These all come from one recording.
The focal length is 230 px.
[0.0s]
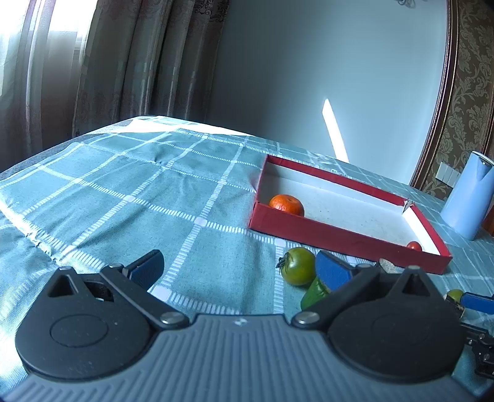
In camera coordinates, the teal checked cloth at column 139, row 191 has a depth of 27 cm.
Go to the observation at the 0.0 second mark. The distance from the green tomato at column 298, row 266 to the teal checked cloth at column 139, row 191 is 20 cm.
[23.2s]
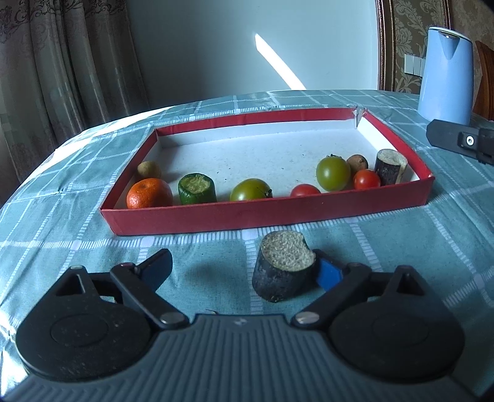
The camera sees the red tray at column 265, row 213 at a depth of 18 cm.
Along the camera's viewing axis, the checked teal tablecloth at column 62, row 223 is 22 cm out.
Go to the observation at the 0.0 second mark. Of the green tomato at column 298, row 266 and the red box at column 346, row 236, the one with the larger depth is the red box.
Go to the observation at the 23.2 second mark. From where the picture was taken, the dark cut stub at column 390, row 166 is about 18 cm away.
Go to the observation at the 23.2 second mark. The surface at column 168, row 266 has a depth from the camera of 13 cm.
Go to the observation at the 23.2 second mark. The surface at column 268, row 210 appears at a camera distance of 17 cm.
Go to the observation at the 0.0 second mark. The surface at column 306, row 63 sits 102 cm from the camera.
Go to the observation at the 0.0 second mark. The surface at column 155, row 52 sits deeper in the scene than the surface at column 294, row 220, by 51 cm.
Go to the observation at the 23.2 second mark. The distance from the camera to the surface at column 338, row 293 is 7 cm.
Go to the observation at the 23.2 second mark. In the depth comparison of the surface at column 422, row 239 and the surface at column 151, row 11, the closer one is the surface at column 422, row 239.
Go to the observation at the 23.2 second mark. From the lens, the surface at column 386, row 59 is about 70 cm away.
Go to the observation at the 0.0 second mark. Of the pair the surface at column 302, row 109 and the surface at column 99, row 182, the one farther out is the surface at column 302, row 109.
